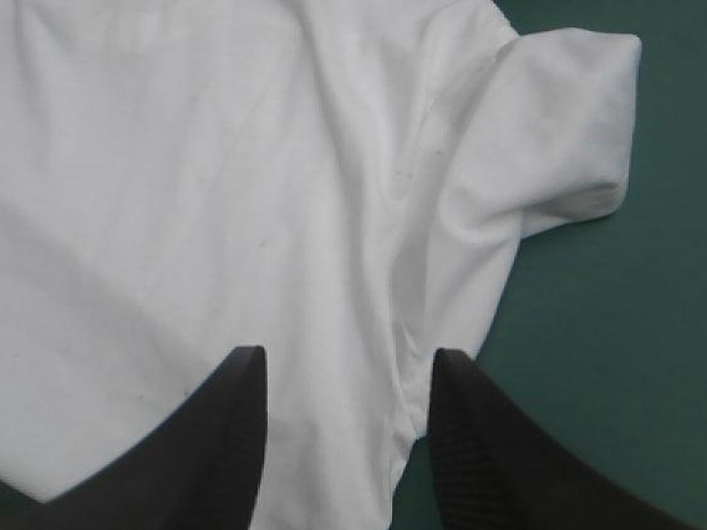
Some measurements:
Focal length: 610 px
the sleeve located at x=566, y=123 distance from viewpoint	27.2 centimeters
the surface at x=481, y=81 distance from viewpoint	30.8 centimeters
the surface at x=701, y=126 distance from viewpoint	30.1 centimeters
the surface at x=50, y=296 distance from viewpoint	32.6 centimeters
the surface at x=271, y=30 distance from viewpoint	34.8 centimeters
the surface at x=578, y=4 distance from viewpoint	32.8 centimeters
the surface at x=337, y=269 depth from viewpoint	30.3 centimeters
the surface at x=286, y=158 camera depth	32.5 centimeters
